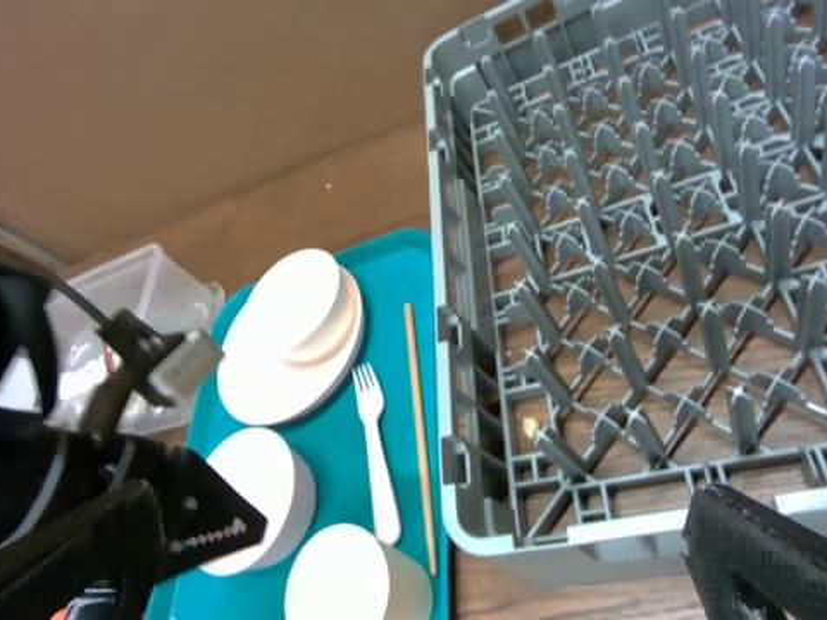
Along where the gripper points, the separation between its tips and the white plastic fork @ [369, 393] is 353 mm.
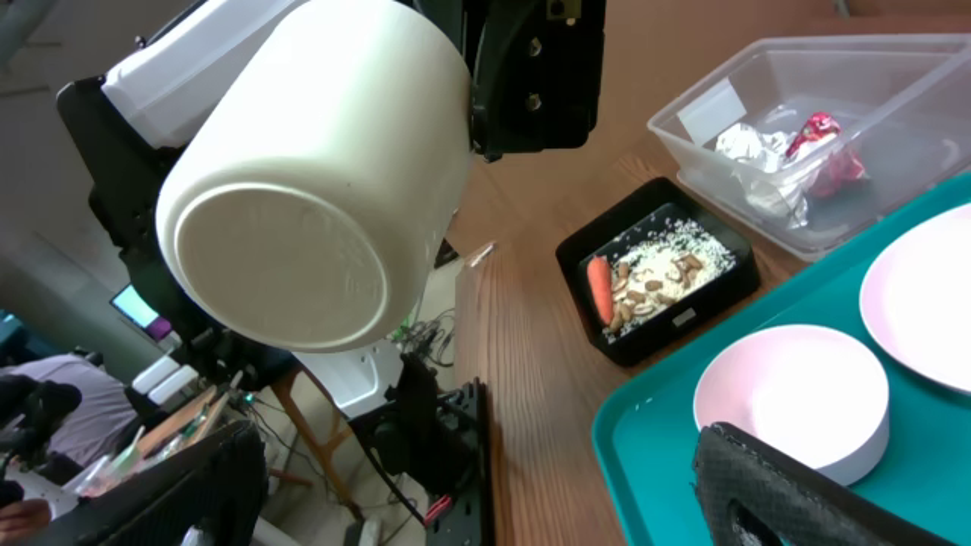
Along where the gripper points, the separation between its tips and the white plate @ [794, 385] is 231 mm.
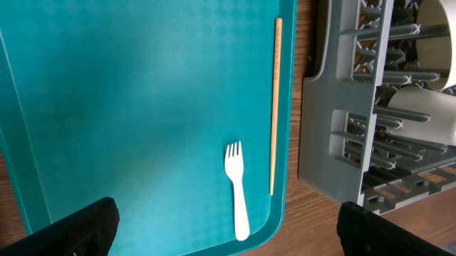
Along where the gripper points, the separation between its tips and the smooth teal plastic tray @ [137, 77] is 167 mm.
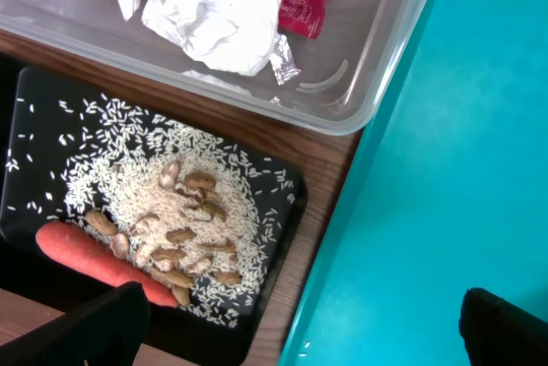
Along where the gripper points, the separation between its tips and the shallow black rectangular tray @ [16, 268] is 162 mm.
